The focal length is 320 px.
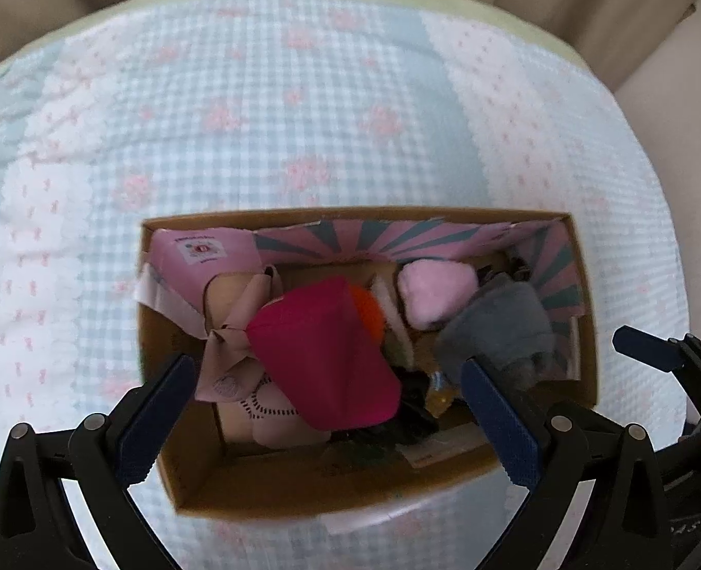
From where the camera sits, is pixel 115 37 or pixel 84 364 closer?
pixel 84 364

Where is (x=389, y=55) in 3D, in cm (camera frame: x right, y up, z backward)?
(4.6, 24.2, -27.2)

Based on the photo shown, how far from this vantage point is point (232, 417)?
19.0 cm

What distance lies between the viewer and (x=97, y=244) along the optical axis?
0.186 meters

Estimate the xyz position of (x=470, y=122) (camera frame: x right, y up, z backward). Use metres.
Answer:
(0.124, 0.161, -0.273)

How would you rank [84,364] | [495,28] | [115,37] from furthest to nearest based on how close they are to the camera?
[495,28]
[115,37]
[84,364]

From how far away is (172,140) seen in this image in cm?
21.2

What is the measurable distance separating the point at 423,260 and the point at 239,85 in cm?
22.2

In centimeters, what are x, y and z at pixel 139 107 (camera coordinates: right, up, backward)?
(-19.3, 16.3, -21.0)

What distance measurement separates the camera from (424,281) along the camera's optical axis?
0.707 feet

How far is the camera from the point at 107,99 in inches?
8.06

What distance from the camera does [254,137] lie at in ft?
0.740

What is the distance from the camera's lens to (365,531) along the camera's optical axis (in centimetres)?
18.8

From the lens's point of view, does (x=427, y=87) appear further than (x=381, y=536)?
Yes

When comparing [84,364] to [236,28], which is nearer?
[84,364]

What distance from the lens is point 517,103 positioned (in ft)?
0.979

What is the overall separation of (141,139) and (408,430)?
307mm

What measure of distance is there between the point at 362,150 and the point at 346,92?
68mm

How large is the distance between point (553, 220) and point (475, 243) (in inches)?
2.57

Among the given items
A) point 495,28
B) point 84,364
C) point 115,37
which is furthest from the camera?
point 495,28

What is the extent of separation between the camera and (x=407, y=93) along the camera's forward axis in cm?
26.4

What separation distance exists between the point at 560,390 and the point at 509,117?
28.6 cm

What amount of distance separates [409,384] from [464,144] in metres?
0.218
